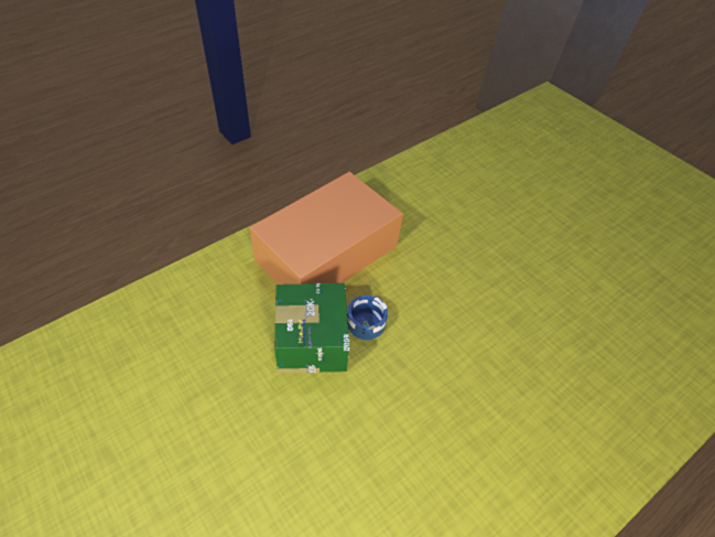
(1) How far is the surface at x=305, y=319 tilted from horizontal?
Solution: 0°
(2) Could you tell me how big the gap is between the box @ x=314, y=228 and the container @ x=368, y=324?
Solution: 4 centimeters
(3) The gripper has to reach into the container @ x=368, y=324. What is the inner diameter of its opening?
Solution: 4 centimeters
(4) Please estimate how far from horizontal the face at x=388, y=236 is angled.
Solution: 90°
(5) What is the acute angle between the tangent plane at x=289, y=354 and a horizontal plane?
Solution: 90°
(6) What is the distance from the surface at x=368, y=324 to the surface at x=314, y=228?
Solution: 14 centimeters
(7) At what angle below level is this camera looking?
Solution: 51°
